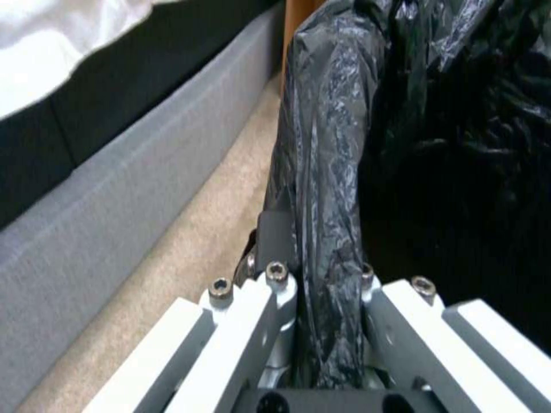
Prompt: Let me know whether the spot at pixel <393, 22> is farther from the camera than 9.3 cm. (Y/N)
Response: Y

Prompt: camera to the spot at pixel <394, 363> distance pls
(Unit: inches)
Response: about 3.3 in

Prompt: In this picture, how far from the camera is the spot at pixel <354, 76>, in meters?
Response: about 0.111 m

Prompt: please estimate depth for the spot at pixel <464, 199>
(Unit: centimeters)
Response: about 20.3 cm

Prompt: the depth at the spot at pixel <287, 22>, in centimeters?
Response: about 86.2 cm

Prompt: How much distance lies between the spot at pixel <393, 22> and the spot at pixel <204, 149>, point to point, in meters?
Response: about 0.551 m

